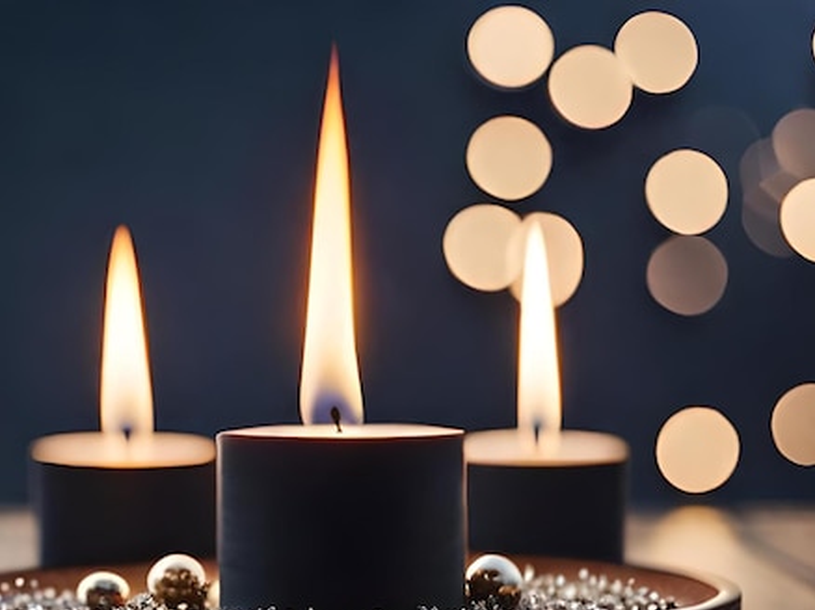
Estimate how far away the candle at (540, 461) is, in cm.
86.0
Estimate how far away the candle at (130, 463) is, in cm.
81.3
